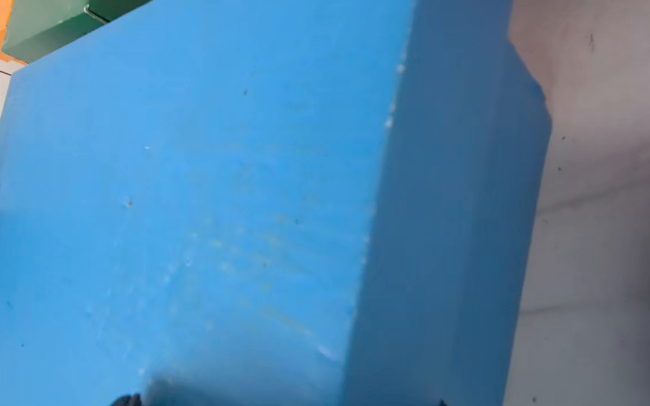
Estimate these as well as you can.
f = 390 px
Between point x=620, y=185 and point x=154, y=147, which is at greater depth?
Point x=620, y=185.
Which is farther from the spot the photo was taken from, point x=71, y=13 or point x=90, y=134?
Point x=71, y=13.
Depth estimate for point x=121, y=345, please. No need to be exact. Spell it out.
One hundred five millimetres.
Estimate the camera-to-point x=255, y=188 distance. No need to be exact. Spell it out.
Eighty-one millimetres.
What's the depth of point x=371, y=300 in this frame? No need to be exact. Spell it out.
Sixty-seven millimetres.
